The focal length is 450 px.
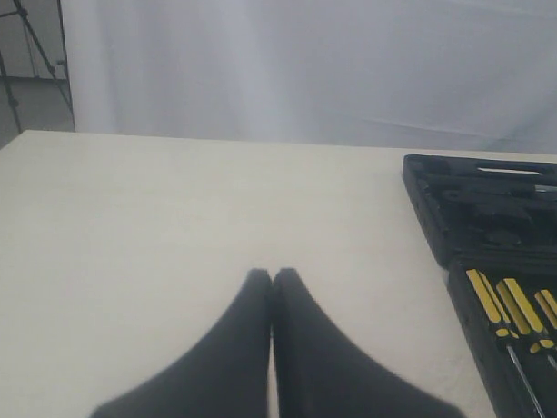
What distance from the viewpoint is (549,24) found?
95.0 cm

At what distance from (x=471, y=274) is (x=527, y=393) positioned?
0.367 ft

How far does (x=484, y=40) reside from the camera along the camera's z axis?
0.97 metres

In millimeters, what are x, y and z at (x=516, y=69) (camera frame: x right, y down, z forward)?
(532, -313, 1003)

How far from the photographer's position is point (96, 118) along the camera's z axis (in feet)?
3.12

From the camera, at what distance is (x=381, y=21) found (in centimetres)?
94.6

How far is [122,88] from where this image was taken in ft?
3.14

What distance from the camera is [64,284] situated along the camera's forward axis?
395mm

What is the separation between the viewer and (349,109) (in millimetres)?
1033

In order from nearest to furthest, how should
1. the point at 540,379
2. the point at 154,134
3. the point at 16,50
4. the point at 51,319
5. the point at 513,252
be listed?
the point at 540,379 < the point at 51,319 < the point at 513,252 < the point at 154,134 < the point at 16,50

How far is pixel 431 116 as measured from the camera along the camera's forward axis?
1055 millimetres

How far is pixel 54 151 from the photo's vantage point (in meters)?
0.61

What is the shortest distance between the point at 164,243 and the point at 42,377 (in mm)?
166

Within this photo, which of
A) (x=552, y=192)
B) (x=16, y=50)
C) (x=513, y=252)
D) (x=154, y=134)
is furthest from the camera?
(x=16, y=50)

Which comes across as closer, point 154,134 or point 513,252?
point 513,252

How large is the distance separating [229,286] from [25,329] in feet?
0.53

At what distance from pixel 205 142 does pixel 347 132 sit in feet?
1.58

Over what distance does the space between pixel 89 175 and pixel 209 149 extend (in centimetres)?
16.6

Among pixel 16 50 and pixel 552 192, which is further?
pixel 16 50

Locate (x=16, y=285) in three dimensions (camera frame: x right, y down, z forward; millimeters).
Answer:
(-225, 66, 391)

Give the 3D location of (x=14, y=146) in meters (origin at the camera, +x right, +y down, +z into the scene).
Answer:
(-0.362, -0.086, 0.616)

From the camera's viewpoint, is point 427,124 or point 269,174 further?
point 427,124

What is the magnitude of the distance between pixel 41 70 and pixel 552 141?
2.90m
